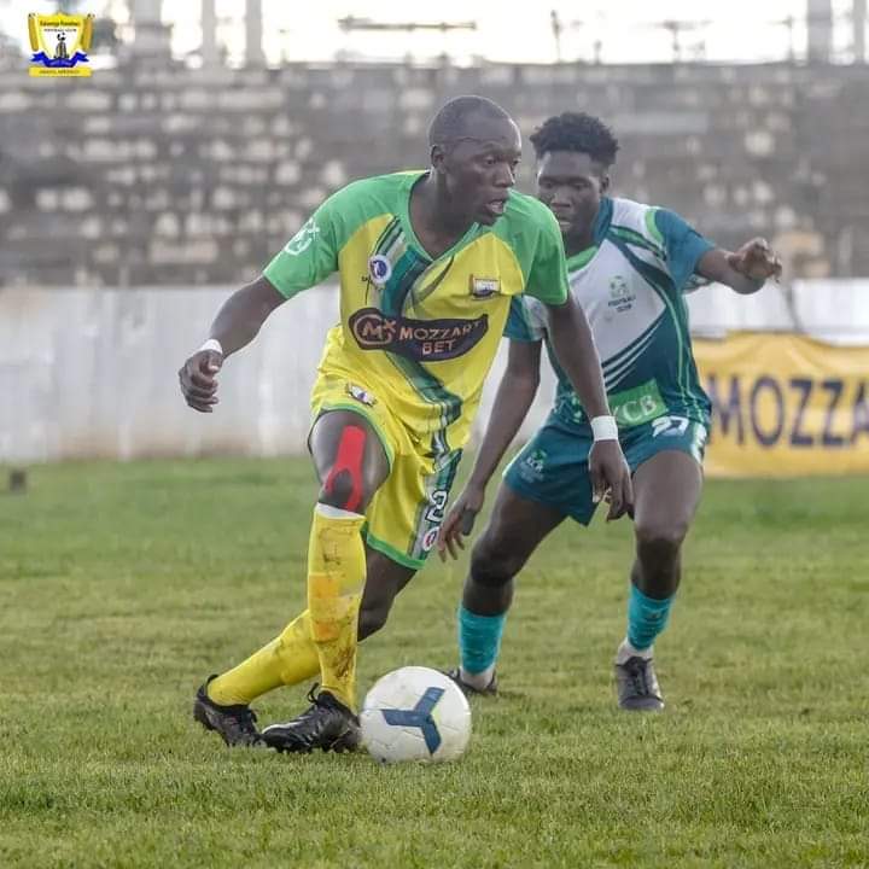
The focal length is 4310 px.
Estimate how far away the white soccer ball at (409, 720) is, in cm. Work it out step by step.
Opposite edges: (360, 714), (471, 714)
Actual span ≈ 33.2 cm
Span in the image = 471 − 360 = 111 px
Distance from the camera = focal length × actual span / span in the image = 4310 × 33.2 / 111 = 1289.1 cm
